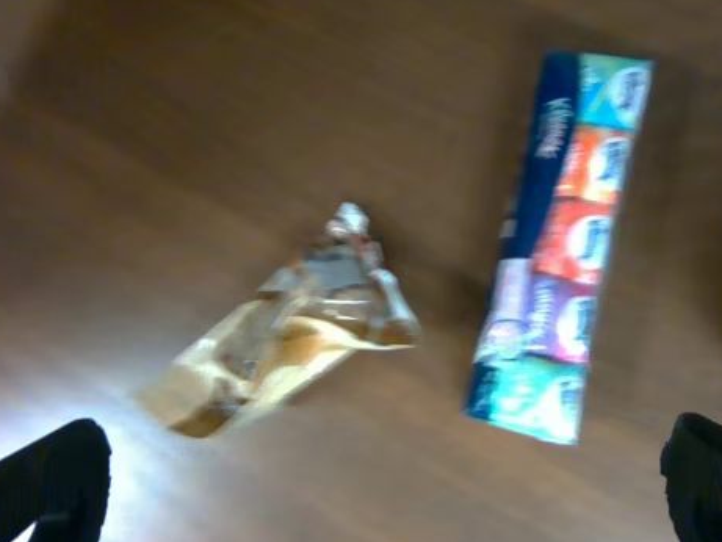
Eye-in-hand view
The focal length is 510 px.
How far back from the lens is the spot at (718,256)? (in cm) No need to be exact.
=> 36
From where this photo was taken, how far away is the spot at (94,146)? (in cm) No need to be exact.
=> 50
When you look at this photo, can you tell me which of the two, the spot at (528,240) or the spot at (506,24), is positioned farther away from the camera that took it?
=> spot at (506,24)
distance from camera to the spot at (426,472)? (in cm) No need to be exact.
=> 39
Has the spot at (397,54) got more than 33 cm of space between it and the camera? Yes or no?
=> Yes
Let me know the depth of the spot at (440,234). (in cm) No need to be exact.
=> 41
